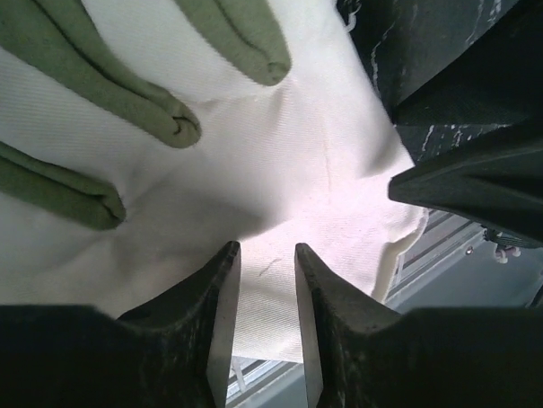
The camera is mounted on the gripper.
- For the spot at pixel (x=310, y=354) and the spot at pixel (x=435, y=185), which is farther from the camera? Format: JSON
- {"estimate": "spot at pixel (x=435, y=185)"}
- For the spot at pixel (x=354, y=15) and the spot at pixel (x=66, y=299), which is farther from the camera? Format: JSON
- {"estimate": "spot at pixel (x=354, y=15)"}
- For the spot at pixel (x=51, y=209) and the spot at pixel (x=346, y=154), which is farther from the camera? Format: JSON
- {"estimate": "spot at pixel (x=346, y=154)"}
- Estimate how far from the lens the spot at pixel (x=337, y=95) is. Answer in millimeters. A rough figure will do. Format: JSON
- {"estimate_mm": 144}
